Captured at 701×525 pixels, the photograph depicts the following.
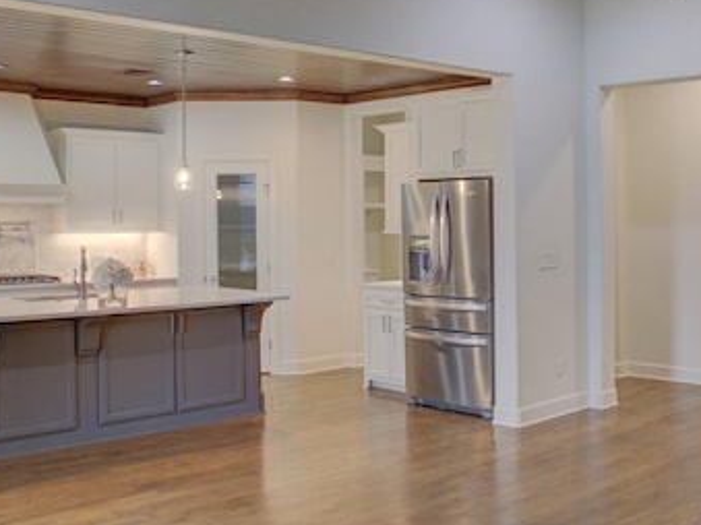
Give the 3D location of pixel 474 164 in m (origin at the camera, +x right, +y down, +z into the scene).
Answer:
(0.93, -0.74, 6.93)

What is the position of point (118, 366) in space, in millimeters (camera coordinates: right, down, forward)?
(-1488, 669, 6258)

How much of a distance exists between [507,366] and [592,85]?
210 cm

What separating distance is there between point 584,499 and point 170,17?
120 inches

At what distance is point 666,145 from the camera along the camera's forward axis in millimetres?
7578

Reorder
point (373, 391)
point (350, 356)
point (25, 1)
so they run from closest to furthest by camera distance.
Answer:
1. point (25, 1)
2. point (373, 391)
3. point (350, 356)

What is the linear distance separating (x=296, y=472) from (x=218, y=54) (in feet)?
10.7

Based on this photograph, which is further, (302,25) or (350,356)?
(350,356)

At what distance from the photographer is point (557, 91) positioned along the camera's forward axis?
6345 millimetres

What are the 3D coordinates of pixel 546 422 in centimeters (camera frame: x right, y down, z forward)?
(133, 108, 625)

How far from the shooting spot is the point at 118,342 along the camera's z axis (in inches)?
246

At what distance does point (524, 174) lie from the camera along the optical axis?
20.1 feet

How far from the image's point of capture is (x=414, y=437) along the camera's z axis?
19.7ft

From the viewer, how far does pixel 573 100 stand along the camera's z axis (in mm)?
6466

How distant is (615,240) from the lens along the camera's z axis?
7.31 m

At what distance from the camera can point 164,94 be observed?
9.24 meters

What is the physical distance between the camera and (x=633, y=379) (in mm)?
7739

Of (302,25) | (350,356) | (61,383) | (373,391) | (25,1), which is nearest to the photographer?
(25,1)

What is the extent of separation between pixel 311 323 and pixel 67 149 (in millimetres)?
2867

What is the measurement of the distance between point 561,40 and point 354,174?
3.06 m

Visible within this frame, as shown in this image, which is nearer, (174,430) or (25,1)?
(25,1)

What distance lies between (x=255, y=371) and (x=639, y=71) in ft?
11.3

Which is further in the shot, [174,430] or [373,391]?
[373,391]
